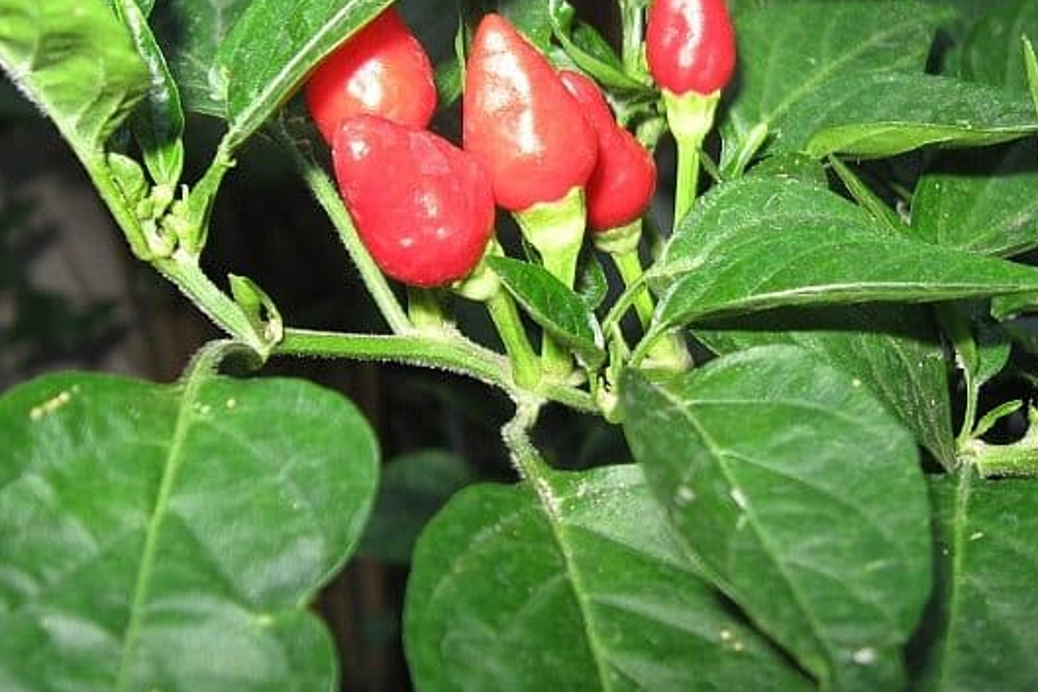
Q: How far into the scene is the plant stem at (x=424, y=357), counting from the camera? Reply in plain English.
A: The plant stem at (x=424, y=357) appears at a camera distance of 0.211 m.
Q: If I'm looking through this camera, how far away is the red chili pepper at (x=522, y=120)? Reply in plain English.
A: The camera sees the red chili pepper at (x=522, y=120) at a depth of 0.196 m.
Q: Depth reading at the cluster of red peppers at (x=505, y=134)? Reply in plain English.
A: The cluster of red peppers at (x=505, y=134) has a depth from the camera of 0.197 m.
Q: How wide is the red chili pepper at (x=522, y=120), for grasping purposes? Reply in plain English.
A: In reality, the red chili pepper at (x=522, y=120) is 0.012 m wide.
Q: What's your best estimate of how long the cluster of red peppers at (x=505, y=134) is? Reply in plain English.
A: The actual length of the cluster of red peppers at (x=505, y=134) is close to 0.042 m.
